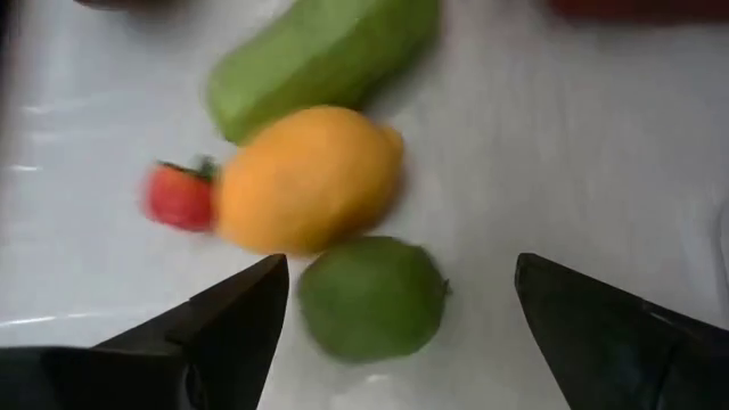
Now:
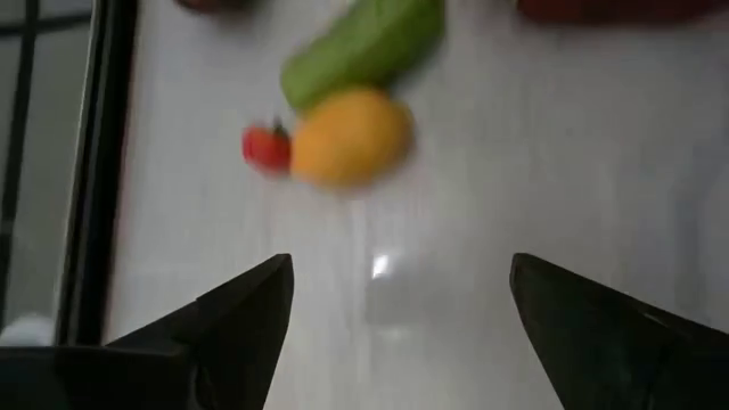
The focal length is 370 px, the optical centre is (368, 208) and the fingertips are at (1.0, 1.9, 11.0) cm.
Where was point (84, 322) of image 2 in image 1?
out of view
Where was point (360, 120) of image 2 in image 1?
[327, 145]
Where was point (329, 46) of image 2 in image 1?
[281, 39]
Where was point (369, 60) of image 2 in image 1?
[341, 61]
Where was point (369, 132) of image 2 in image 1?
[338, 164]
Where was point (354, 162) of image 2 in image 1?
[316, 216]
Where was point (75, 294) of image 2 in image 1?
out of view
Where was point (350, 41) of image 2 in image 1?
[311, 34]
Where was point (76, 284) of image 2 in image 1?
out of view
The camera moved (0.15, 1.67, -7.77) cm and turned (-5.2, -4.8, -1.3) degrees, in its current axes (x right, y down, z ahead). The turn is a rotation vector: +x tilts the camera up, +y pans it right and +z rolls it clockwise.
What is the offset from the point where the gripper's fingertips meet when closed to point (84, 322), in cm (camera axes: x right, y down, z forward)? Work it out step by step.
Same point in image 1: out of view, so can't triangulate
Depth by eye ≈ 25.9 cm
Right of the camera ≈ -20.1 cm
Down from the camera ≈ 8.1 cm
From the fingertips = (right, down, depth) - fingertips = (-20.1, 8.1, 25.9) - (1.0, 1.9, 11.0) = (-21.1, 6.2, 14.9) cm
Is that point where the fingertips would close? no
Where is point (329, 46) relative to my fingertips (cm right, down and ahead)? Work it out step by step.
Same point in image 1: (281, 39)
Lens distortion: small
Corrected for the turn = (281, 39) rotated by (5.2, 4.8, 1.3) degrees = (314, -2)
Shift in y = -2 - 46 = -48 px
Pixels from centre = -2 - 208 = -210 px
Depth = (focal length × move down - pixels from centre × move ahead) / shift = (370 × 1.67 - (-210) × (-7.77)) / (-48) = (617.9 - 1631.7) / (-48) = -1013.8 / (-48) = 21.1 cm
Right of the camera = (x - centre x) × depth / focal length = (329 - 368) × 21.1 / 370 = -2.2 cm
Down from the camera = (y - centre y) × depth / focal length = (46 - 208) × 21.1 / 370 = -9.2 cm
From the fingertips = (right, down, depth) - fingertips = (-2.2, -9.2, 21.1) - (1.0, 1.9, 11.0) = (-3.2, -11.1, 10.1) cm
Is that point where the fingertips would close? no
